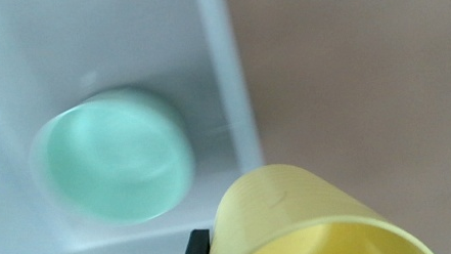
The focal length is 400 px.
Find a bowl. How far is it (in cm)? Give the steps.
Position in the image: (110, 156)
Edges: (55, 189), (182, 131)
Apparent size = √((182 - 55)² + (189 - 131)²) = 140 px
Physical size ≈ 13.1 cm
Depth = focal length · physical size / apparent size = 400 · 13.1 / 140 = 37.4 cm
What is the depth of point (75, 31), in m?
0.313
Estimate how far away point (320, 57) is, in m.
0.327
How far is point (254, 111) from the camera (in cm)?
35.2
